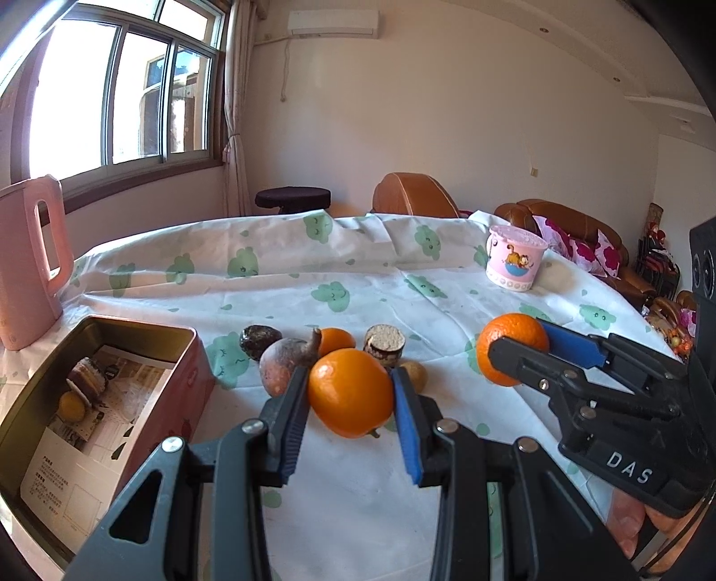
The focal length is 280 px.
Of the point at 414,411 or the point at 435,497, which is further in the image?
the point at 435,497

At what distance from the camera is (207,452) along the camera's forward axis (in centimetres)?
6.8

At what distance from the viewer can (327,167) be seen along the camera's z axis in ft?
7.19

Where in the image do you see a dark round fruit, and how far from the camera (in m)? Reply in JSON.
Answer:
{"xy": [260, 340], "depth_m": 0.215}

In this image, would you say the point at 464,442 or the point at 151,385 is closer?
the point at 464,442

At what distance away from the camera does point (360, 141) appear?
81.26 inches

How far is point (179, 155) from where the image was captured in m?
1.38

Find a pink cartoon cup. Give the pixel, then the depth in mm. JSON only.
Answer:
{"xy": [514, 263], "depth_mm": 355}

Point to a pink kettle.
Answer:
(27,263)

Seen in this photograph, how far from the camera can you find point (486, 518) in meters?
0.04

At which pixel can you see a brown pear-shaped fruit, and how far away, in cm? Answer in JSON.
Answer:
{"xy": [286, 366], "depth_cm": 16.7}

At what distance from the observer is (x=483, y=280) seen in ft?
1.30

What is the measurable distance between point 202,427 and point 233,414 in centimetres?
2.5

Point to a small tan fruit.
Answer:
(415, 373)

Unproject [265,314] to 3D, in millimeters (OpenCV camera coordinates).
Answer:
(-90, 9, 279)

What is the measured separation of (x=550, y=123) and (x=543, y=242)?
9.274 ft

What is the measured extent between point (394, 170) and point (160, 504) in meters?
2.52

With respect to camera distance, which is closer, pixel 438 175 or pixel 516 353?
pixel 516 353

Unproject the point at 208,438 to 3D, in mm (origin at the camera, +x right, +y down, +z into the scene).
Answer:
(-95, 89, 150)

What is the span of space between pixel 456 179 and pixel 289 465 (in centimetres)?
262.2

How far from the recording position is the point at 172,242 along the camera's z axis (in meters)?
0.33

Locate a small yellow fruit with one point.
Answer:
(71, 404)

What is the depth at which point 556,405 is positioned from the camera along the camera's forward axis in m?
0.08
